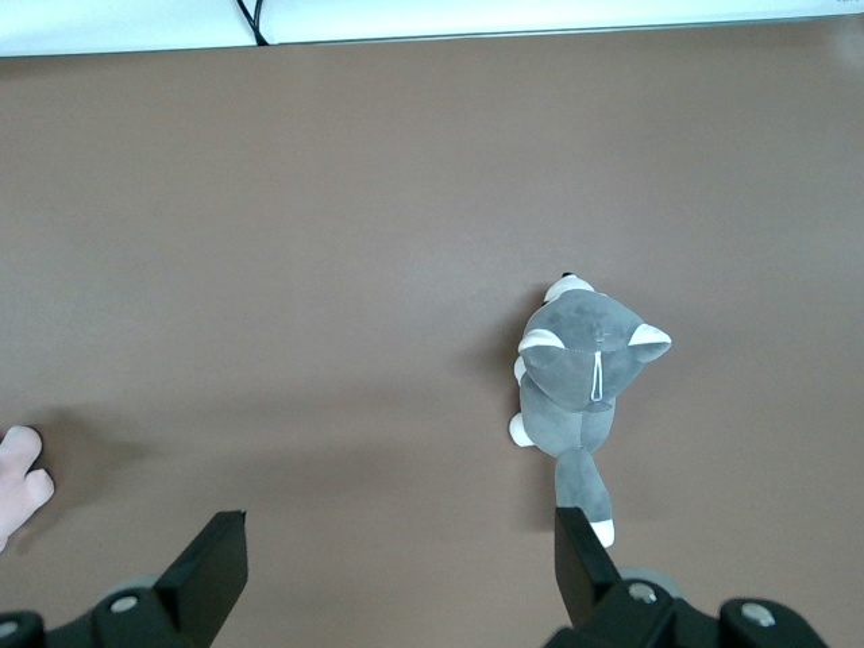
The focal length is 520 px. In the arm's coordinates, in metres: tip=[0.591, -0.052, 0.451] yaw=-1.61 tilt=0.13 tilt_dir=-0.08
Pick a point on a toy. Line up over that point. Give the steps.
Toy: pixel (586, 344)
Going straight down, the gripper lands at: (420, 381)
Error right in the image ≈ 0.152 m
Error up in the image ≈ 0.045 m
Image right, in the arm's axes = (cos(yaw), sin(yaw)) = (cos(-1.61), sin(-1.61)) = (-0.039, -0.999)
Image up, in the arm's axes = (-sin(yaw), cos(yaw)) = (0.999, -0.039)
Move = error right × image right + error up × image up = 0.152 × (-0.039, -0.999) + 0.045 × (0.999, -0.039) = (0.039, -0.154) m
Goal = tip + move = (0.591, -0.052) + (0.039, -0.154) = (0.630, -0.206) m
Length of the move = √(0.039² + (-0.154)²) = 0.159 m
Lined up before the move (within 0.02 m)? 0.159 ≥ 0.02, so no
